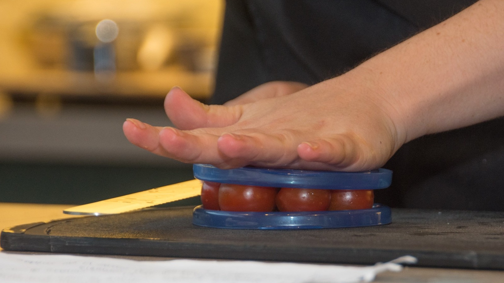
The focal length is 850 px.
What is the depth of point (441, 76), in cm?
49.6
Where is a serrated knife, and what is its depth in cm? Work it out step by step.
Location: (138, 199)
Opposite edges: (63, 212), (200, 187)
Size in the image = sqrt((200 - 63)**2 + (212 - 187)**2) = 139 px
Actual size ~ 8.7 cm
Depth = focal length * actual size / size in the image = 850 * 8.7 / 139 = 53.2 cm
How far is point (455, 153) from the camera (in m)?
0.62
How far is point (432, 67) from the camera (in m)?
0.50
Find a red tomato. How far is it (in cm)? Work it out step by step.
Location: (246, 198)
Opposite edges: (219, 196), (274, 199)
Size in the image = sqrt((274 - 219)**2 + (199 - 196)**2) = 55 px
Actual size ~ 3.1 cm
Depth = focal length * actual size / size in the image = 850 * 3.1 / 55 = 47.9 cm
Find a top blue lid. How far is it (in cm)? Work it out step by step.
Location: (295, 178)
Opposite edges: (194, 174), (390, 180)
Size in the image = sqrt((390 - 194)**2 + (180 - 174)**2) = 196 px
Actual size ~ 10.8 cm
Depth = focal length * actual size / size in the image = 850 * 10.8 / 196 = 46.8 cm
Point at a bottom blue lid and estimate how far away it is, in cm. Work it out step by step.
Location: (292, 219)
Opposite edges: (192, 220), (390, 217)
Size in the image = sqrt((390 - 192)**2 + (220 - 217)**2) = 198 px
Actual size ~ 10.8 cm
Depth = focal length * actual size / size in the image = 850 * 10.8 / 198 = 46.4 cm
